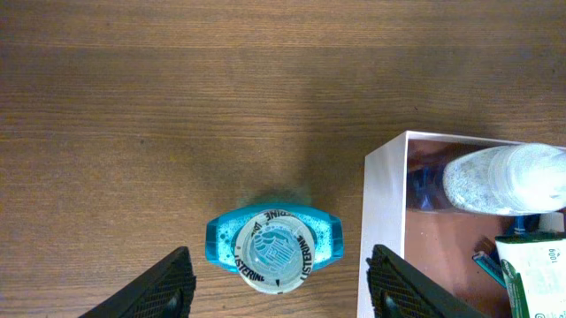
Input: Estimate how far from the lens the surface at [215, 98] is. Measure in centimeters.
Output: Approximately 30.5 cm.
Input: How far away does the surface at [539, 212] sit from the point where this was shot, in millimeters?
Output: Approximately 169 mm.
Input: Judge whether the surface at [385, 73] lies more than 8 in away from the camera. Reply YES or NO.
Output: YES.
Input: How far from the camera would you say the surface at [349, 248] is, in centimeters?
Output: Approximately 27.9 cm.
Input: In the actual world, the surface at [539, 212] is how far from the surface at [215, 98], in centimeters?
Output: Approximately 27.9 cm.
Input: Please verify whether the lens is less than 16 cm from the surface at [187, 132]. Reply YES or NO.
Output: NO.
